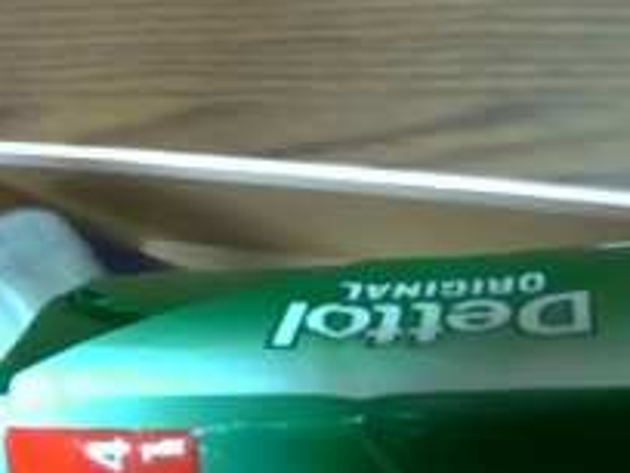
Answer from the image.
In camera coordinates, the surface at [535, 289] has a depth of 6.5cm.
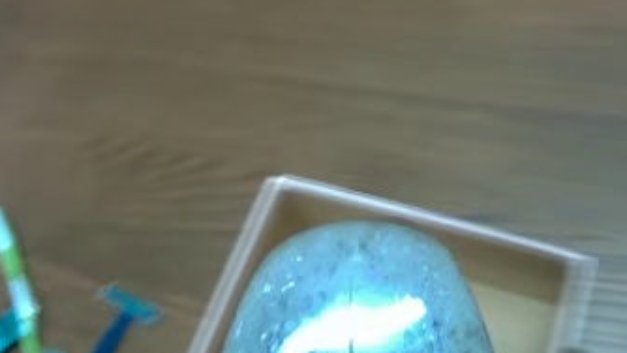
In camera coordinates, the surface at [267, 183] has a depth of 49.7cm.
